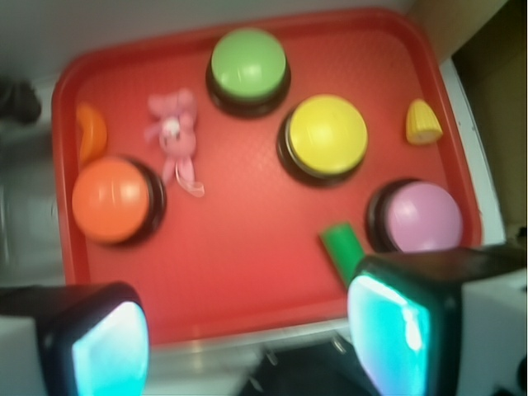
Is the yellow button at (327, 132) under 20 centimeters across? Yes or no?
Yes.
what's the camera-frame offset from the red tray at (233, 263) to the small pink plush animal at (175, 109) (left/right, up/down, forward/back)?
Left by 5.4 centimeters; up by 14.5 centimeters; back by 1.2 centimeters.
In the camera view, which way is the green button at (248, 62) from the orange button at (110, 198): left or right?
Right.
